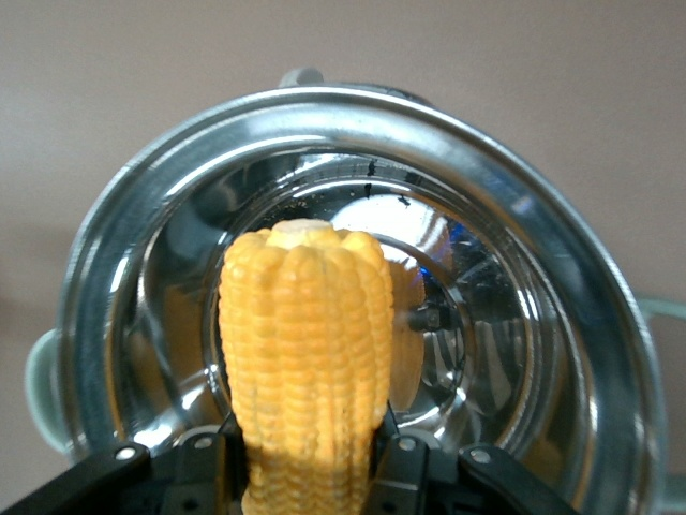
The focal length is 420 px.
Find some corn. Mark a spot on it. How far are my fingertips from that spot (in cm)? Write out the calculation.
Where the fingertips would meet: at (318, 410), depth ≈ 16.4 cm
Corn: at (306, 343), depth ≈ 11.2 cm
Ahead = object depth - fingertip depth = 11.2 - 16.4 = -5.2 cm
Right of the fingertips ≈ 0.0 cm
Down from the fingertips ≈ -3.7 cm
Total distance = sqrt(ahead^2 + right^2 + down^2) = sqrt((-5.2)^2 + 0.0^2 + (-3.7)^2) = 6.4 cm
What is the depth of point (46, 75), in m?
0.344
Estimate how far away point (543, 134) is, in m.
0.243
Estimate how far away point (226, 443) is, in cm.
11.7
